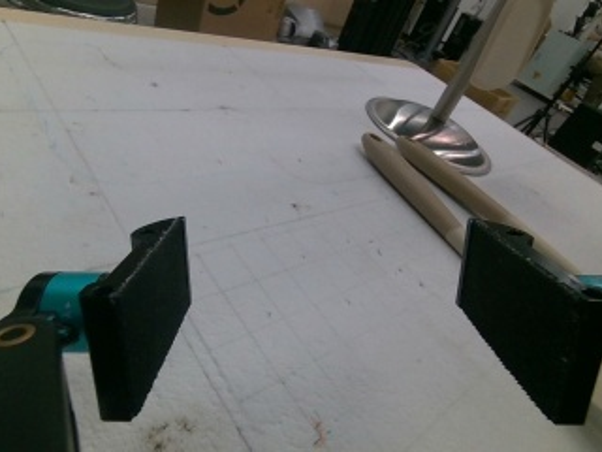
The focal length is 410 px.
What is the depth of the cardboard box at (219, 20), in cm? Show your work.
Actual span ~ 57.6 cm
Endpoints: (157, 20), (281, 20)
Span in pixels = 281 - 157 = 124 px
Depth = focal length * actual span / span in pixels = 410 * 57.6 / 124 = 190.5 cm
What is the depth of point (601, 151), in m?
2.312
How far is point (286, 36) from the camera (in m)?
2.473
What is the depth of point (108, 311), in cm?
6.7
